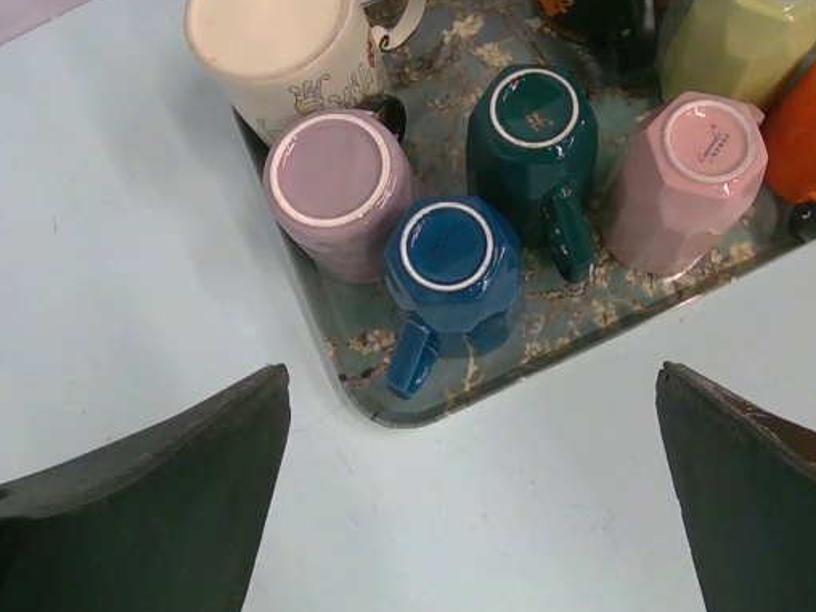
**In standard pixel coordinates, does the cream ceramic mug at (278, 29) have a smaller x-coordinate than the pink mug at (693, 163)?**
Yes.

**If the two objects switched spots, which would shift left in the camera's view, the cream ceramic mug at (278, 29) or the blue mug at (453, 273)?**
The blue mug.

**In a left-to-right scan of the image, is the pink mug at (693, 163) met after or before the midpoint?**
After.

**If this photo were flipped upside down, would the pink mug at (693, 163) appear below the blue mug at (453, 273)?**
Yes.

